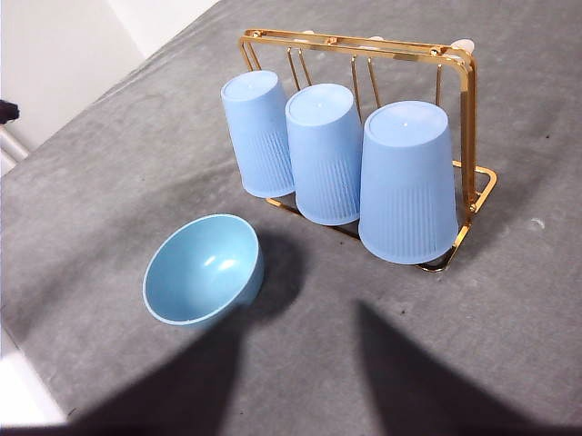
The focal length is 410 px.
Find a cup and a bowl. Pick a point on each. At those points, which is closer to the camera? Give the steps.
Cup: at (324, 126), depth: about 32.1 cm
Bowl: at (206, 270), depth: about 43.5 cm
Comparison: 32.1 < 43.5
Answer: cup
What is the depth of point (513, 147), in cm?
42.2
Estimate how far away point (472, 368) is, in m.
0.307
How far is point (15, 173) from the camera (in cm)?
76.5
